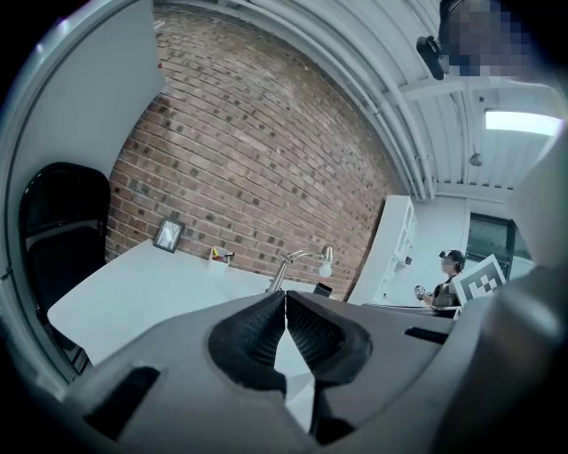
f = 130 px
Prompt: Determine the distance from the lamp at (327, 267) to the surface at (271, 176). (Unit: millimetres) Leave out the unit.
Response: 577

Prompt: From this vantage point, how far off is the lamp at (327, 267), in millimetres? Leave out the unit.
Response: 497

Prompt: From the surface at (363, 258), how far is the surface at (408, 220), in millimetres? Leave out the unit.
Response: 707

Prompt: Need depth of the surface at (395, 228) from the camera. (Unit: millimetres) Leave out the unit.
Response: 1164

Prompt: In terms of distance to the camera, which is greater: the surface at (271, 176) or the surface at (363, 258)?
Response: surface at (363, 258)

